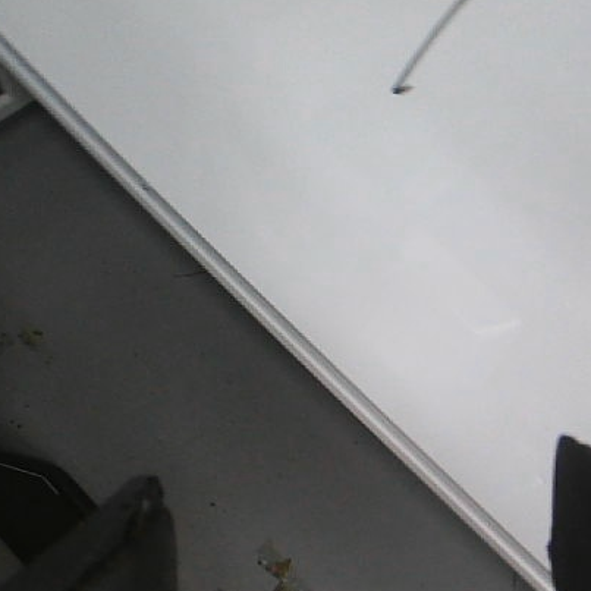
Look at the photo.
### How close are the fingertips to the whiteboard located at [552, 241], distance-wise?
Roughly 27.7cm.

